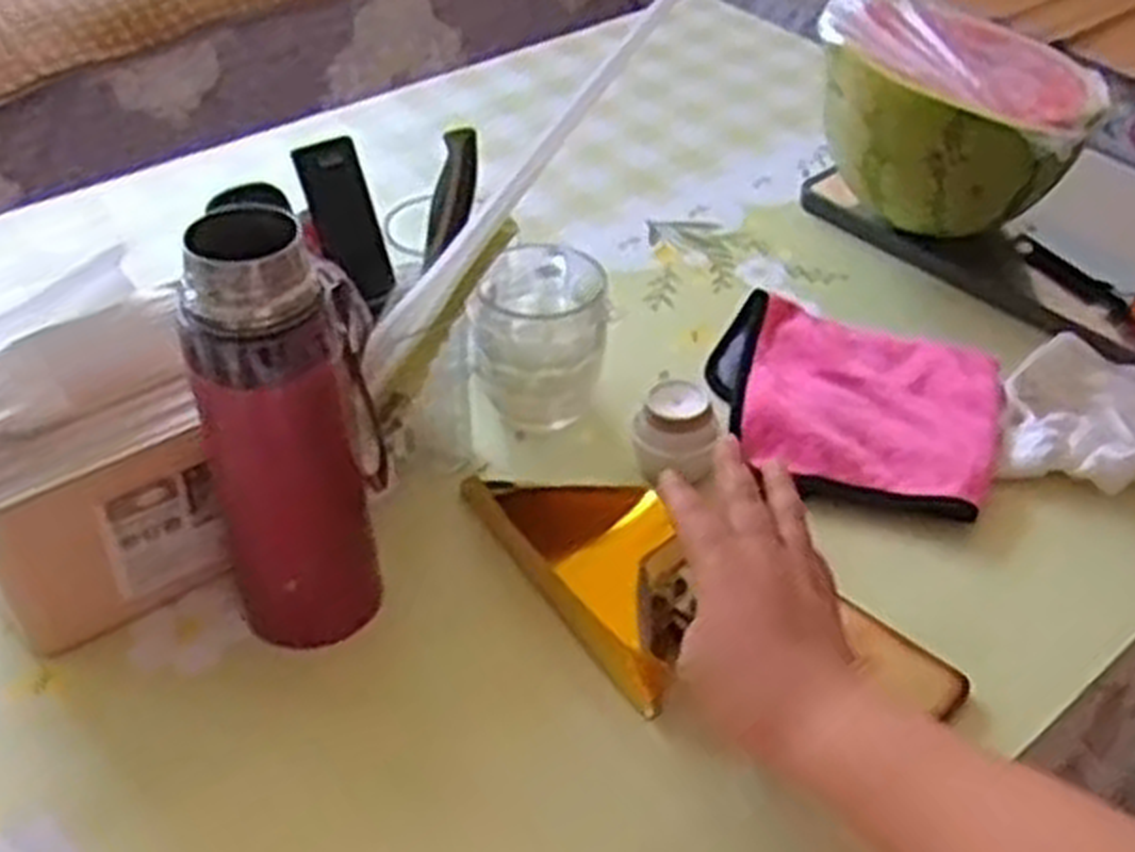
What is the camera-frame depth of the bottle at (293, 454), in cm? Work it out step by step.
Edges: (234, 204), (337, 643)
Actual size across the line of sight ~ 20.5 cm
Size in the image = sqrt((337 - 234)**2 + (643 - 204)**2) = 451 px
Focal length ~ 1230 px
Distance = focal length * actual size / size in the image = 1230 * 20.5 / 451 = 55.9 cm
